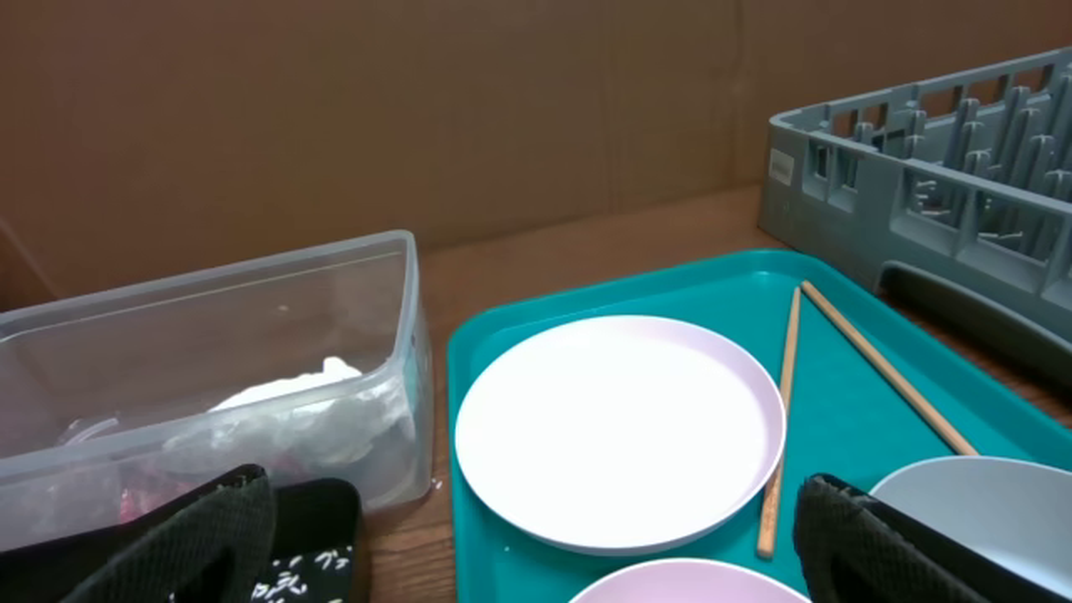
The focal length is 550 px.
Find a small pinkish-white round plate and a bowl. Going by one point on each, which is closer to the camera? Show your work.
Small pinkish-white round plate: pixel (620, 429), depth ≈ 32.7 cm
Bowl: pixel (992, 501), depth ≈ 22.0 cm
Compare the depths: 22.0 < 32.7
Answer: bowl
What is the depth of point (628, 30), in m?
0.530
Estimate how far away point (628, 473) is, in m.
0.297
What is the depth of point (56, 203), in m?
0.557
